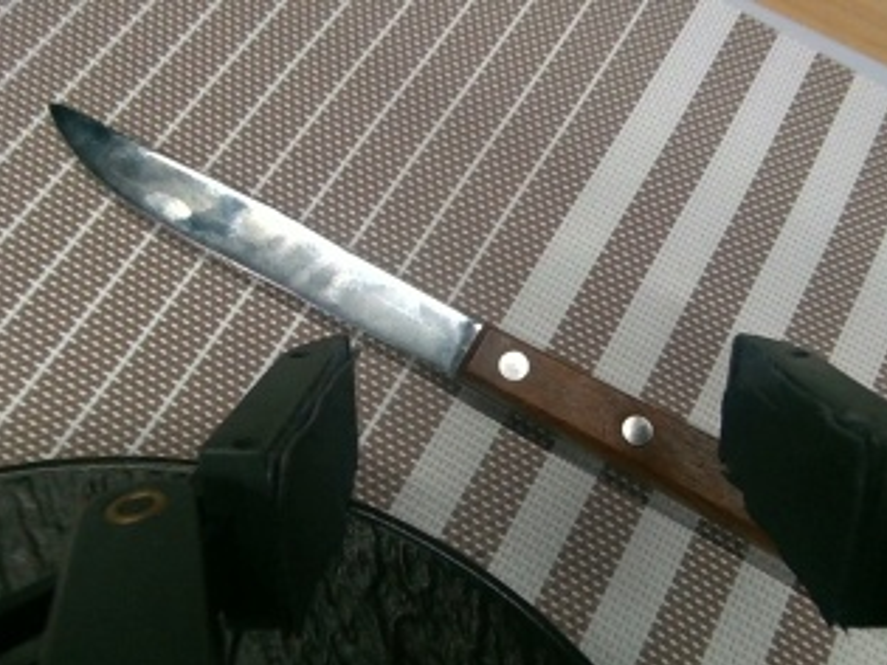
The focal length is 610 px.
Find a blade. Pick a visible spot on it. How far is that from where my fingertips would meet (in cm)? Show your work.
Where the fingertips would meet: at (534, 373), depth ≈ 11.2 cm
Blade: at (212, 215), depth ≈ 13.4 cm
Forward = object depth - fingertip depth = 13.4 - 11.2 = 2.2 cm
Right of the fingertips ≈ -6.9 cm
Down from the fingertips ≈ -3.4 cm
Total distance = √(forward² + right² + down²) = √(2.2² + (-6.9)² + (-3.4)²) = 8.0 cm
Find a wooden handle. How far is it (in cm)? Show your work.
Location: (525, 378)
Opposite edges: (614, 463), (646, 404)
Apparent size = √((646 - 614)² + (463 - 404)²) = 67 px
Actual size ≈ 1.4 cm
Distance = focal length · actual size / apparent size = 610 · 1.4 / 67 = 12.7 cm
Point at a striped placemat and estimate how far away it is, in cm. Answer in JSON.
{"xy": [609, 164], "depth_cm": 14.9}
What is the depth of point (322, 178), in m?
0.141
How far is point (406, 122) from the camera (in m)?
0.147
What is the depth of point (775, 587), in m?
0.125
